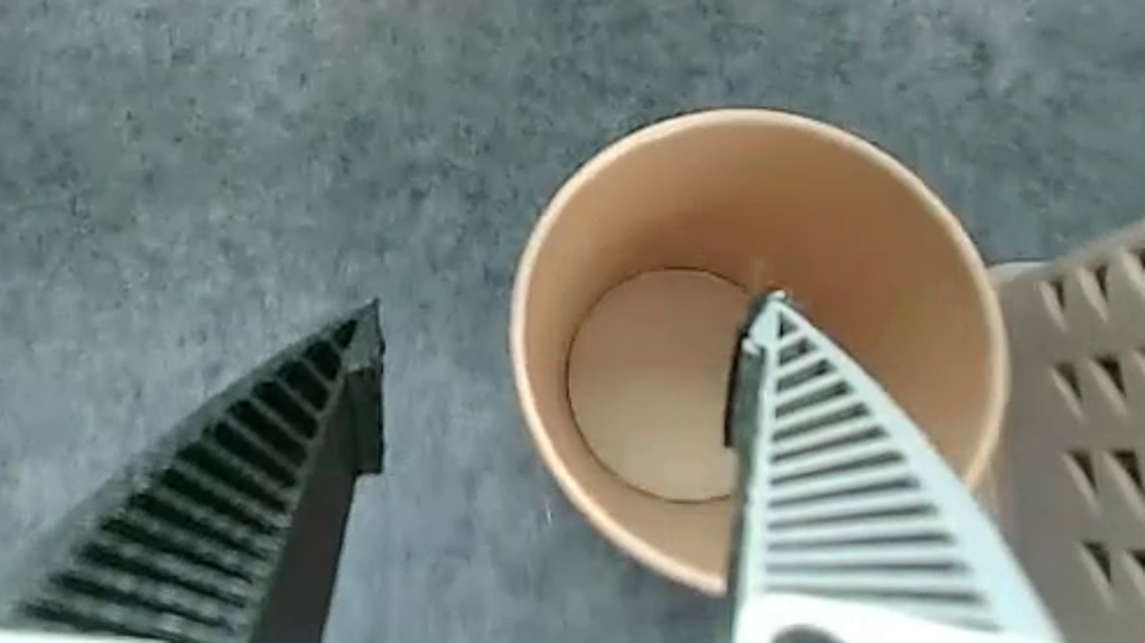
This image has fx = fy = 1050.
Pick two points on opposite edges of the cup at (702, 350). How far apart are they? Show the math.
Actual size ≈ 7.2 cm
Edge pixels: (527, 424), (969, 240)
Apparent size = √((969 − 527)² + (424 − 240)²) = 479 px
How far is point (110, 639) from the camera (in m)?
0.080
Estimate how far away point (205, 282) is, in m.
0.260
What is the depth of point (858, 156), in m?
0.167
